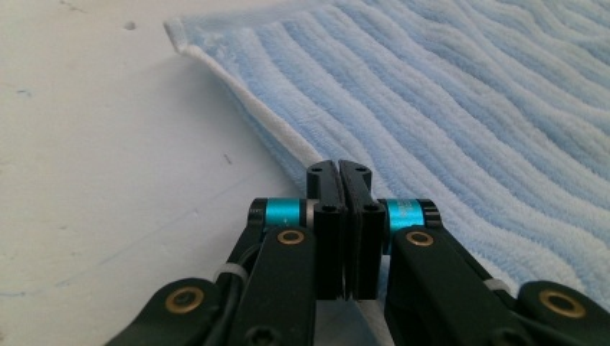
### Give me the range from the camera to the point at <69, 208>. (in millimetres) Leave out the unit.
109

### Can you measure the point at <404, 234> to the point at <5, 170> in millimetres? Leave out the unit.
142

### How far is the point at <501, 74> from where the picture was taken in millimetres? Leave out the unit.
163

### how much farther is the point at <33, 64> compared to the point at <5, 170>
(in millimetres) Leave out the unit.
30

